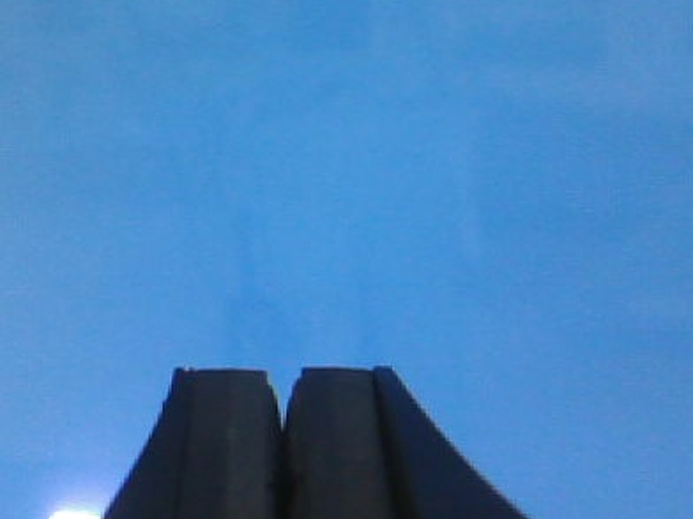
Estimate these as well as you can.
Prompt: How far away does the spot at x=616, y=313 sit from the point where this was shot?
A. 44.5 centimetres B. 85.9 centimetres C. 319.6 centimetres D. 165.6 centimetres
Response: A. 44.5 centimetres

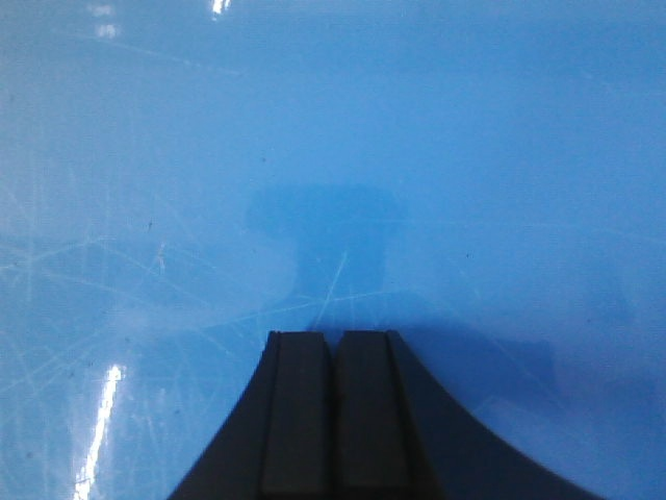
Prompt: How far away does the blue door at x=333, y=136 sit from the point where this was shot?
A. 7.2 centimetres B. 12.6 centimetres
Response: B. 12.6 centimetres

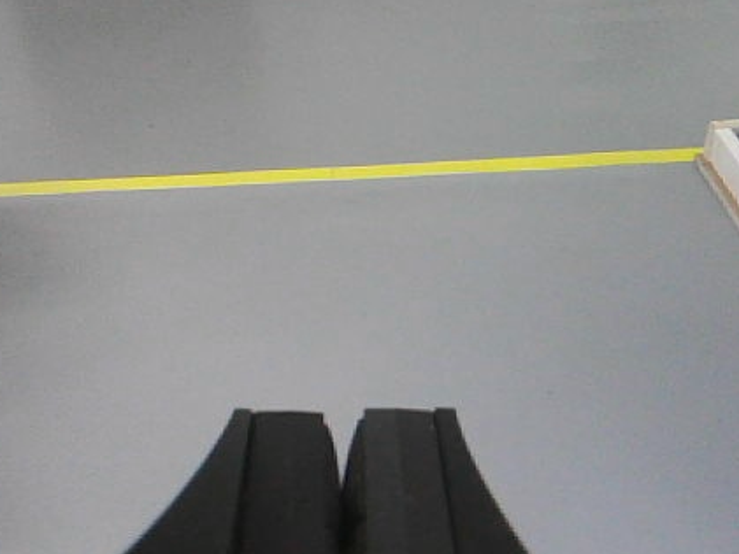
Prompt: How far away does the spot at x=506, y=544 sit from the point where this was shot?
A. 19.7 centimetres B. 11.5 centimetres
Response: B. 11.5 centimetres

